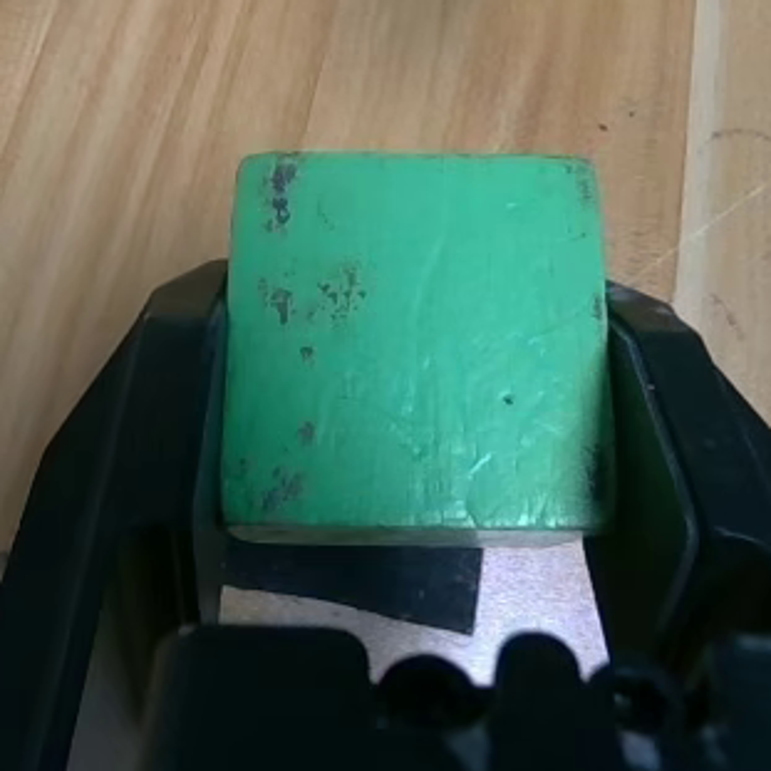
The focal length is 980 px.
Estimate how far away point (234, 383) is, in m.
0.11
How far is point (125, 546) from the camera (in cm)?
7.8
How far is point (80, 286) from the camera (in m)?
0.20
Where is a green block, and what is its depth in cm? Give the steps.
Location: (417, 296)
Opposite edges: (416, 157), (416, 541)
Apparent span = 541 - 157 = 384 px
Physical span ≈ 4.4 cm
Distance = focal length * physical span / apparent span = 980 * 4.4 / 384 = 11.2 cm
